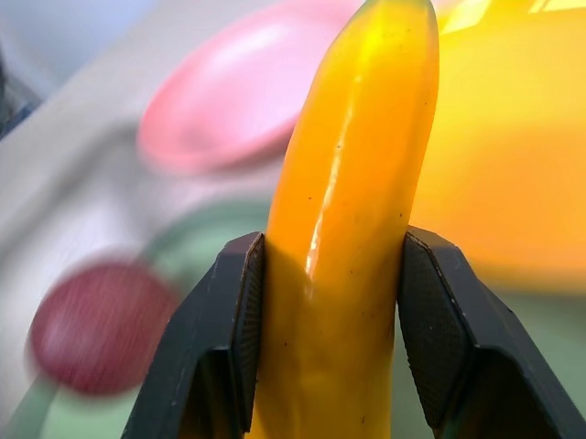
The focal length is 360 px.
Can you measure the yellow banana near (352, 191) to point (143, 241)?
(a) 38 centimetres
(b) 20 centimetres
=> (b)
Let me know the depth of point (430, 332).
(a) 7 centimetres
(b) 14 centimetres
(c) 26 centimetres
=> (a)
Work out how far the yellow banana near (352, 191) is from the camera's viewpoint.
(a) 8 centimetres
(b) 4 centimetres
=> (a)
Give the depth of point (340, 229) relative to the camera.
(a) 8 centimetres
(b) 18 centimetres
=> (a)
